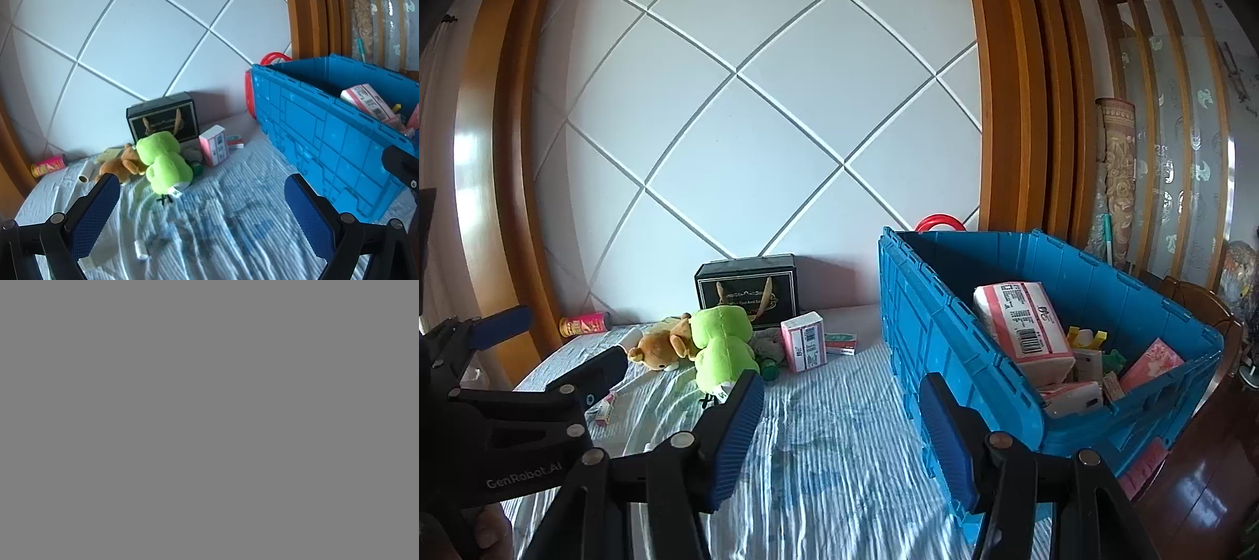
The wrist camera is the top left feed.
width (the pink carton located at column 215, row 149) (m): 0.089
the pink carton located at column 215, row 149 longest visible dimension (m): 0.128
camera range to the pink carton located at column 215, row 149 (m): 0.670
